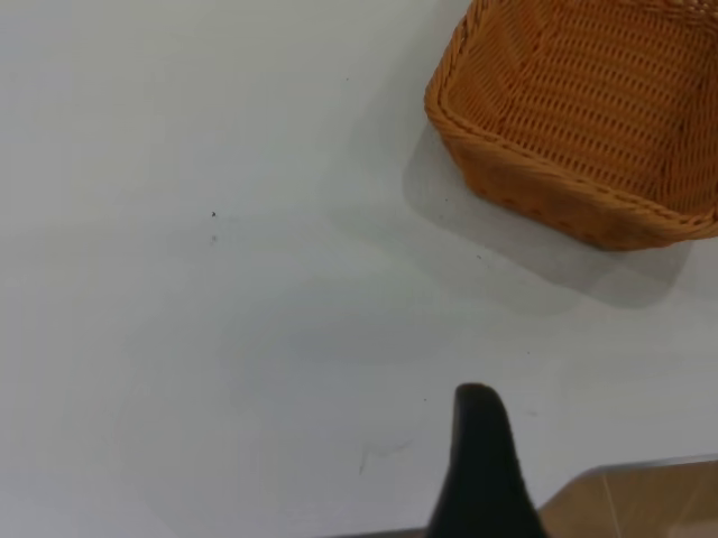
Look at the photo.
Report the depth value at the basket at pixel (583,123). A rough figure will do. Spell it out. fifty-three centimetres
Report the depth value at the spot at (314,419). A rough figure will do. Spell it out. forty-three centimetres
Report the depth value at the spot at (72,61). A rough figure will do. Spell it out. fifty-six centimetres
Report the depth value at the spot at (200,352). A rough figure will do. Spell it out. forty-five centimetres
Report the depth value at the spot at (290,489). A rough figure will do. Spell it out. forty-one centimetres
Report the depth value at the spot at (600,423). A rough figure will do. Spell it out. forty-three centimetres
